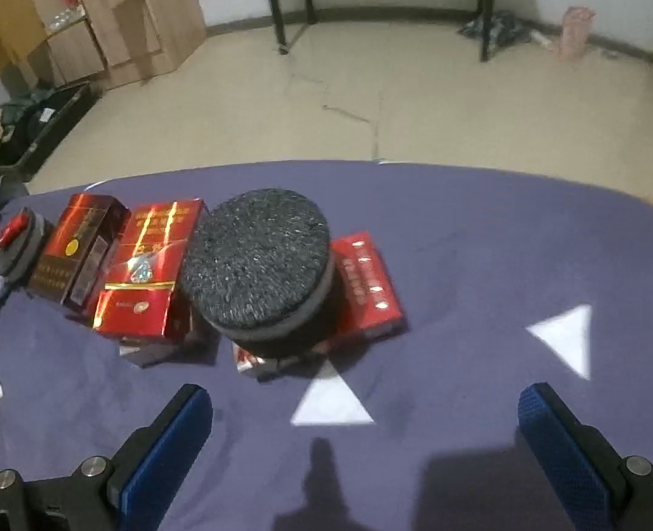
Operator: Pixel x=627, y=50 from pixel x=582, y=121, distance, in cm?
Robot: A string stretched from pixel x=627, y=50 to pixel x=582, y=121 would measure 97.3 cm.
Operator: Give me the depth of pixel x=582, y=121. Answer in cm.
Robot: From where the picture was taken, pixel x=582, y=121 is about 108.6 cm away.
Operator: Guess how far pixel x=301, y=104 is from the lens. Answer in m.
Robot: Along the camera's viewing axis, pixel x=301, y=104 is 1.288 m out.
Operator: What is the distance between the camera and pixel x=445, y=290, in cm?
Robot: Relative to the camera, pixel x=445, y=290 sits at a depth of 22.0 cm.
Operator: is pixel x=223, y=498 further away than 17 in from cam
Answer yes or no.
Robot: No
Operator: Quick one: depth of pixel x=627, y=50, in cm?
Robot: The z-distance from the camera to pixel x=627, y=50 is 131.2 cm.
